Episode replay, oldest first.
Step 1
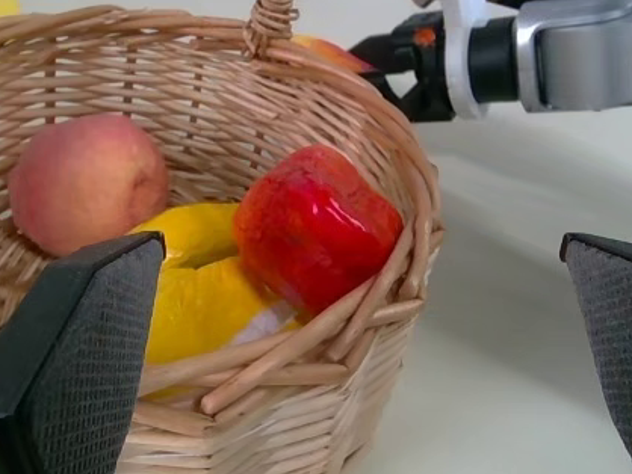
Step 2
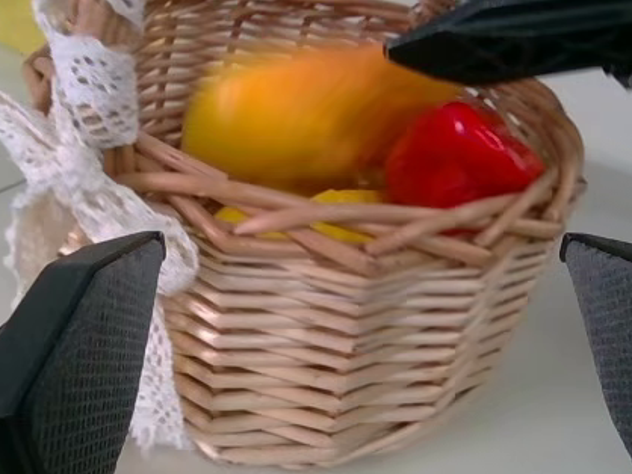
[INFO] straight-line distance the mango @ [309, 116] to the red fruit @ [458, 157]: 2.1in
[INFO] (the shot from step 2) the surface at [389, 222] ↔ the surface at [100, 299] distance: 3.3in
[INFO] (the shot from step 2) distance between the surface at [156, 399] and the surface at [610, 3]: 6.9in
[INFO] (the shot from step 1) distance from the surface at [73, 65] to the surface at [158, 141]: 2.1in
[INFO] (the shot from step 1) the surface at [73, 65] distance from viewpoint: 10.5in
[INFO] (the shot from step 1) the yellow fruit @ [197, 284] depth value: 8.1in
